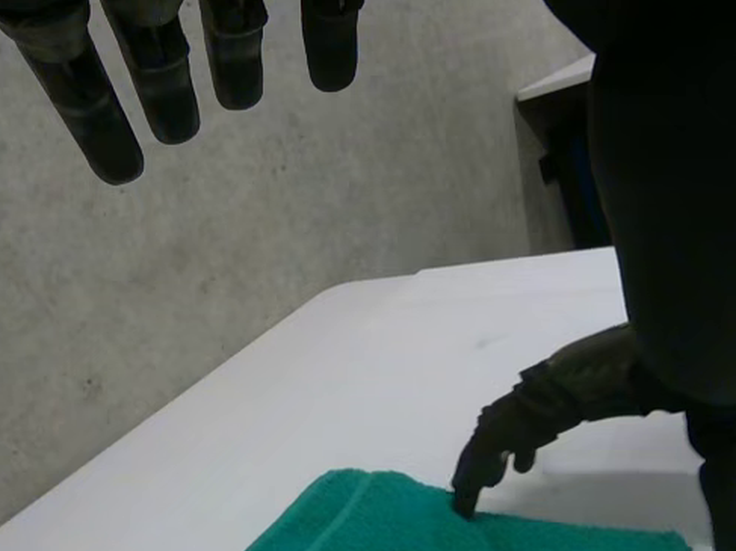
camera depth of pixel (473, 388) - 515 millimeters
pixel (366, 437) z distance from camera - 498 millimeters
extra depth of pixel (593, 231) over pixel (24, 517) - 1362 millimeters
